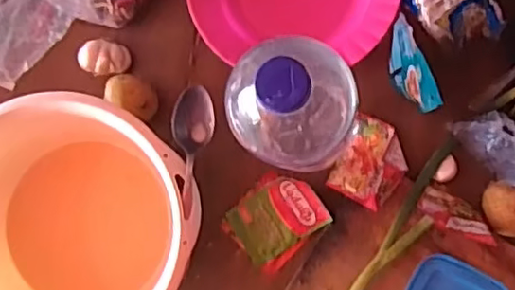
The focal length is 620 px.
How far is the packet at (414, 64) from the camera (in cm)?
58.1
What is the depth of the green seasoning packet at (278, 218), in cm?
63.8
